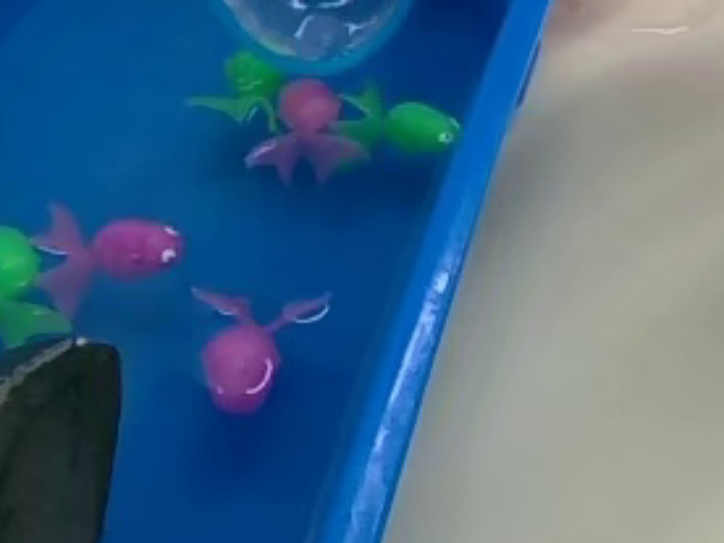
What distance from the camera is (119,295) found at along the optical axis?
0.874 ft

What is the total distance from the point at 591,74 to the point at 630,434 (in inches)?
6.03

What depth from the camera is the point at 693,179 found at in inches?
13.60

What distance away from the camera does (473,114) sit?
24.6 cm

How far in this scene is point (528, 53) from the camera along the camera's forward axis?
0.859 ft

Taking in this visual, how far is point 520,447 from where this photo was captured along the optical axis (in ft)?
0.856

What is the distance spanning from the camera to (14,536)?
0.070 meters

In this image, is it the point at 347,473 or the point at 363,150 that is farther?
the point at 363,150

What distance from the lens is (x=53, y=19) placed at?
1.091ft

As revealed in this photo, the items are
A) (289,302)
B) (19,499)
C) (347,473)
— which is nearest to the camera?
(19,499)

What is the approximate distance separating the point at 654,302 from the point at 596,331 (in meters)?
0.025

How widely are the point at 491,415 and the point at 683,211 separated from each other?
0.115 m

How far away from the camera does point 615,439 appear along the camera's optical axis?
0.268m

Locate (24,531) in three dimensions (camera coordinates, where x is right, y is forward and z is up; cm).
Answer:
(-2.3, 7.2, -1.8)

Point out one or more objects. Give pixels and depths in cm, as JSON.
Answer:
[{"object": "toy fish", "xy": [253, 350], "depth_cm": 25.1}]

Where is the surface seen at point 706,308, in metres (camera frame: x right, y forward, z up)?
(0.105, 0.307, -0.011)

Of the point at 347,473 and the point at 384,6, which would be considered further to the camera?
the point at 384,6

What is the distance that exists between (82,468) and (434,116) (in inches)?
9.20
